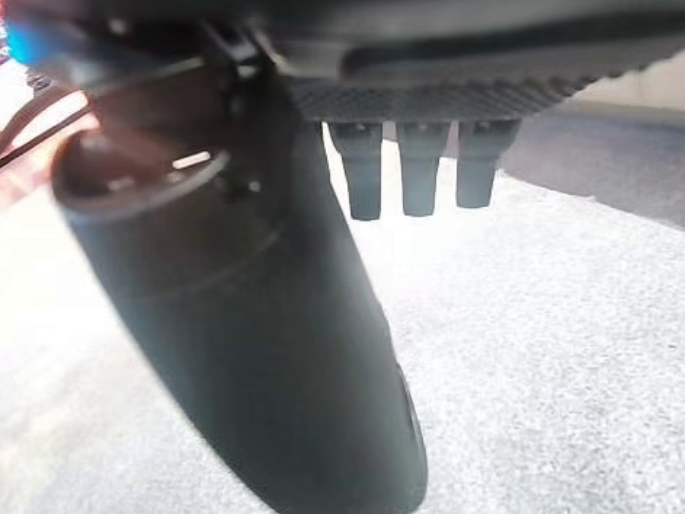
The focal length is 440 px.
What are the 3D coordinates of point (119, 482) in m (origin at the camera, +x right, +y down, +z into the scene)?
(-0.321, 0.327, 0.675)

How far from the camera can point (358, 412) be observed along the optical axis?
0.076m

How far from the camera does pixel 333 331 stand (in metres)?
0.068

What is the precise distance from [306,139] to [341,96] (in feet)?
0.034

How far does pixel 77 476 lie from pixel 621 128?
1002 mm

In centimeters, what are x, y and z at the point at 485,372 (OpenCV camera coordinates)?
(15.5, 12.5, 46.6)

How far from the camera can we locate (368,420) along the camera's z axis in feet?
0.255

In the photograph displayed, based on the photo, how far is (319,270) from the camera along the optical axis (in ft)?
0.212

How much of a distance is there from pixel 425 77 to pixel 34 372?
128.6 cm

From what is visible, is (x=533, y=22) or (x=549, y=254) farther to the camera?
(x=549, y=254)

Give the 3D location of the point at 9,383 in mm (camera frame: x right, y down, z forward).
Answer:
(-785, 298, 1112)

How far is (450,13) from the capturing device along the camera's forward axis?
4.9 cm

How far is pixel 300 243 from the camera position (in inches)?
2.43

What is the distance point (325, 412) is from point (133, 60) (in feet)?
0.184

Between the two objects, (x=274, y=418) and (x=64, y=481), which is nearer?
(x=274, y=418)

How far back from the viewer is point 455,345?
510 mm

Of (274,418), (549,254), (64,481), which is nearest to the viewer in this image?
(274,418)

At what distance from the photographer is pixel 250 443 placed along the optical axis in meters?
0.072

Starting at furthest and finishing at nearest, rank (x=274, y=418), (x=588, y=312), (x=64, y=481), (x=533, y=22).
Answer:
(x=64, y=481)
(x=588, y=312)
(x=274, y=418)
(x=533, y=22)

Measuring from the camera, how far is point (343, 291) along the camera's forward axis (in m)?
0.069

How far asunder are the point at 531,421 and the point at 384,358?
0.394 meters

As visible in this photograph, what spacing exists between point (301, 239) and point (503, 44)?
0.036 m
